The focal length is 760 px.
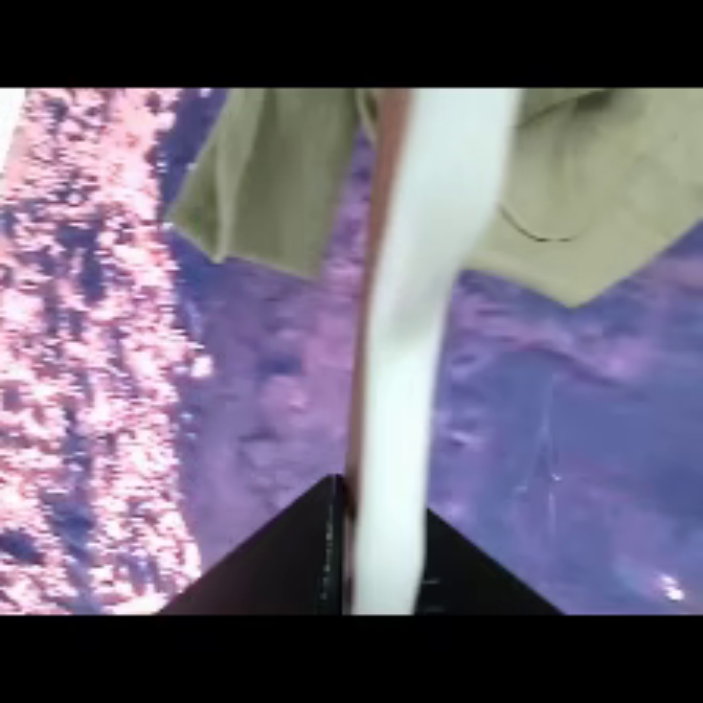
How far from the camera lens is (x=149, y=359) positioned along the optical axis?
416 millimetres

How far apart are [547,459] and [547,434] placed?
0.039ft

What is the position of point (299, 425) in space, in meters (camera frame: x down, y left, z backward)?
(0.030, 0.019, -0.387)

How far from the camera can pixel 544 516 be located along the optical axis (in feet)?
1.144

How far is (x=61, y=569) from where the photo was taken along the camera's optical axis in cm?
40.5

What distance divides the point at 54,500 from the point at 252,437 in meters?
0.119

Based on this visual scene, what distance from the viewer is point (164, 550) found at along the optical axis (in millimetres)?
393

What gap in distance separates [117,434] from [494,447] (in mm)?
202

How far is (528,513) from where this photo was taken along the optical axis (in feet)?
1.150

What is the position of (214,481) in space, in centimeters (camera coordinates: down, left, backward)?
(6.0, 6.3, -39.3)

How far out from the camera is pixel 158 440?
1.329 ft

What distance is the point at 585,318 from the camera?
1.178 feet

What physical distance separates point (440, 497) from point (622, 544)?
84 mm

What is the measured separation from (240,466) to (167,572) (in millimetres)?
67

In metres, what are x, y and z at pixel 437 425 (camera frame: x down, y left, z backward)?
(0.028, -0.050, -0.368)

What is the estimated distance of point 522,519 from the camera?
1.150 feet

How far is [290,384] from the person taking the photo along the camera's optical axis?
15.46 inches

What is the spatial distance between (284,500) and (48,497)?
13.6cm
